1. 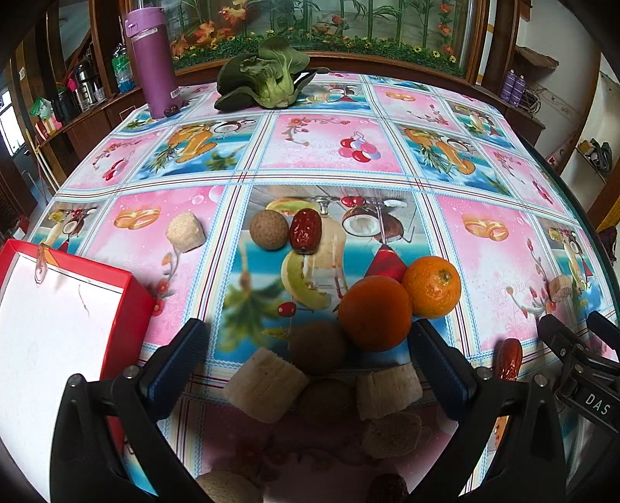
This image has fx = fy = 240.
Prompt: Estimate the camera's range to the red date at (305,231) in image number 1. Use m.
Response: 0.13 metres

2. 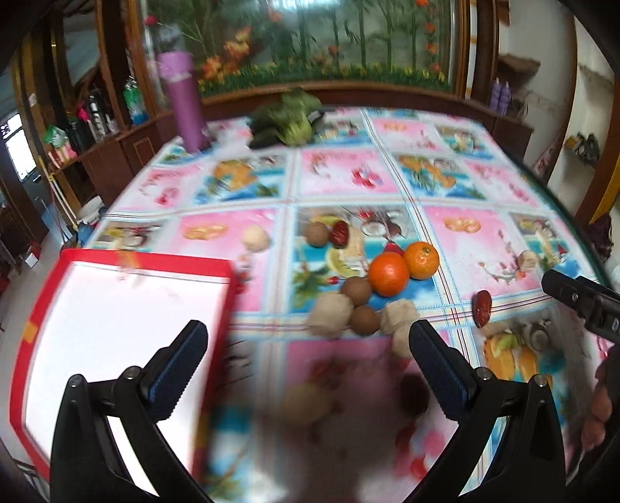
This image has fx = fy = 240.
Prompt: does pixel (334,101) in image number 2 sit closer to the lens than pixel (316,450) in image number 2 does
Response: No

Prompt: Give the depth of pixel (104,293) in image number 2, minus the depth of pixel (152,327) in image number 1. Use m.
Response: 0.07 metres

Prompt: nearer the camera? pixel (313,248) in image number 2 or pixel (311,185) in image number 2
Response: Pixel (313,248) in image number 2

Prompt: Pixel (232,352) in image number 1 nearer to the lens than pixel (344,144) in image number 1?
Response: Yes

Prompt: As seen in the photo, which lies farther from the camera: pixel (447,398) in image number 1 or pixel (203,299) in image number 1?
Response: Pixel (203,299) in image number 1

